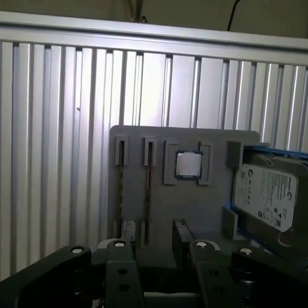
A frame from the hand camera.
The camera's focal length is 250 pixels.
Which sits further from the lens, the silver hard drive near <270, 199> or the spot at <102, 38>? The spot at <102, 38>
distance camera the spot at <101, 212>
In inches, please. No need to be exact. Spell it out. Fourteen inches
how far away is the square processor chip near <188, 164> from the camera in this shot
In inches, please. No need to be exact. Spell it out. Thirteen inches
How far from the camera would you say the grey holder tray near <213, 212> is? In inches, please. No need to be exact. Spell it out. Fourteen inches
Where along the depth axis is the spot at <147, 111>, counting from the camera? In inches, please. No need to be exact. Spell it out. Thirteen inches
